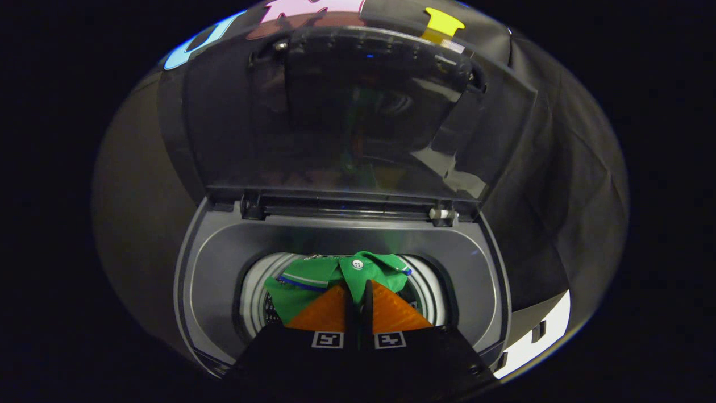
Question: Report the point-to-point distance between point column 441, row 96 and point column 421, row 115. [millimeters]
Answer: 40

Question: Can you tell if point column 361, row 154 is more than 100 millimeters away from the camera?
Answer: yes

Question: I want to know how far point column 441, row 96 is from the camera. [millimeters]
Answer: 164

